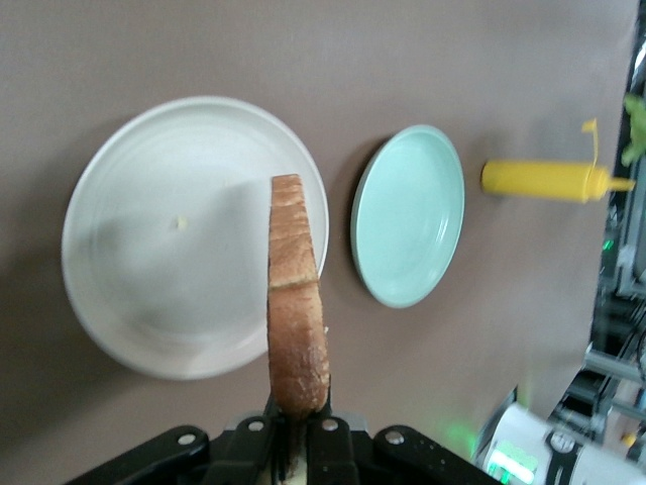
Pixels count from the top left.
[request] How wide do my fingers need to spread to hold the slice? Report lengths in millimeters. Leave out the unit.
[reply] 18
